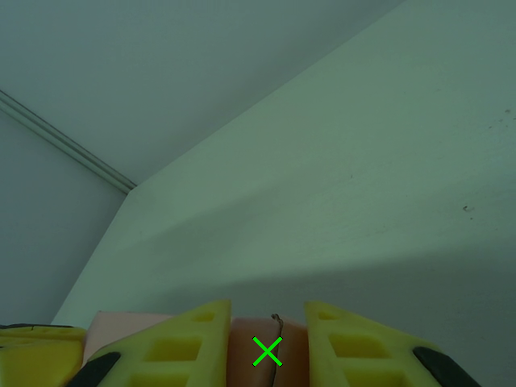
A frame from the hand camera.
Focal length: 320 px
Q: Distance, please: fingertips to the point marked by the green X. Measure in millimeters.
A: 13 mm
